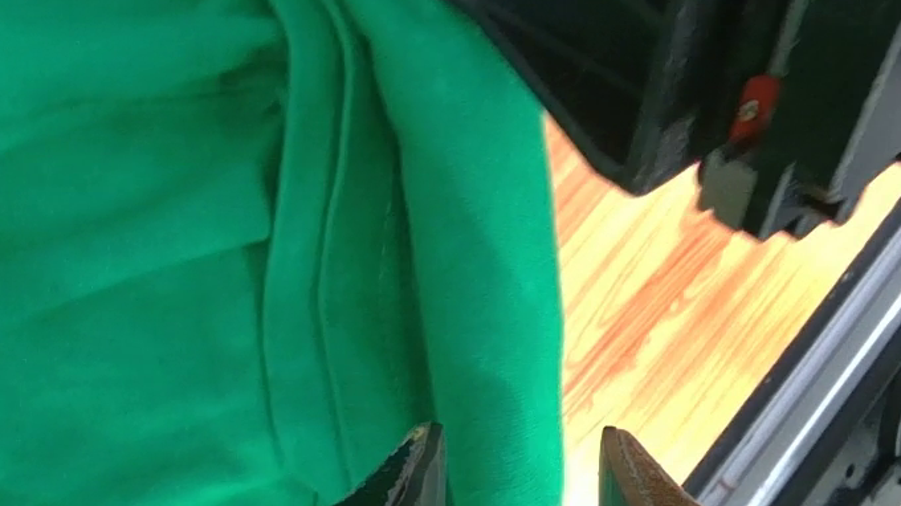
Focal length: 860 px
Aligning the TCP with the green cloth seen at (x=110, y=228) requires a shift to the left.
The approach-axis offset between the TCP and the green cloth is 3 cm.
